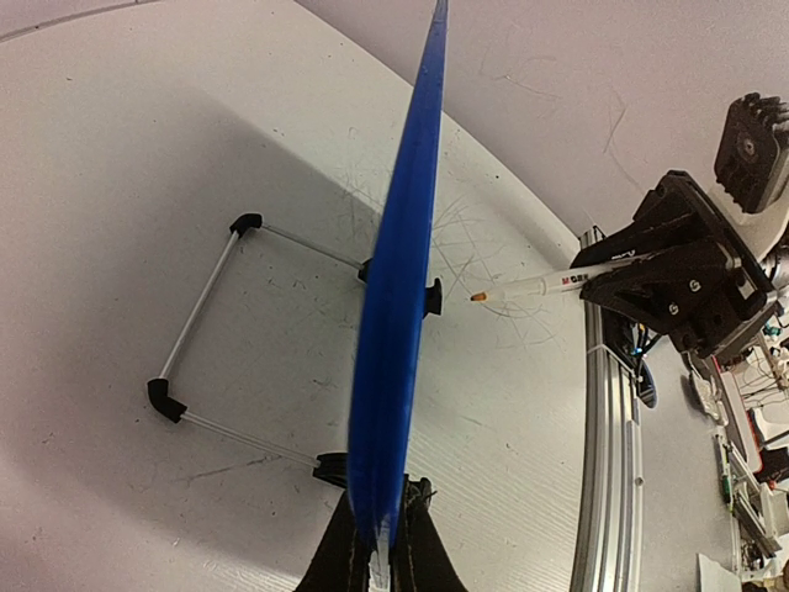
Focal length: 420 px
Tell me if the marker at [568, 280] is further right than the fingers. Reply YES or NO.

YES

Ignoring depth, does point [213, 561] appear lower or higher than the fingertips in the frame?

lower

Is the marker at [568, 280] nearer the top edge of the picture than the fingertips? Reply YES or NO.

YES

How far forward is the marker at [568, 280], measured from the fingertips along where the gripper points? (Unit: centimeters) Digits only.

11.2

